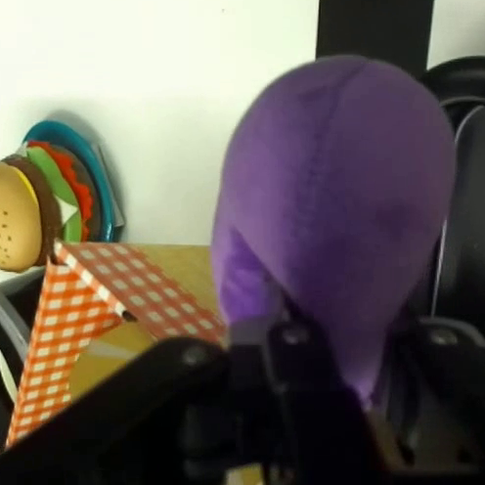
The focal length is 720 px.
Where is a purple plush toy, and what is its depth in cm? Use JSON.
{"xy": [338, 161], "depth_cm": 14.4}
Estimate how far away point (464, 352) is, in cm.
12.3
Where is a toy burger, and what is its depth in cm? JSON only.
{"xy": [38, 198], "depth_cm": 39.1}
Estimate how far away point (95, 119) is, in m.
0.414
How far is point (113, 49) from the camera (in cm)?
38.7
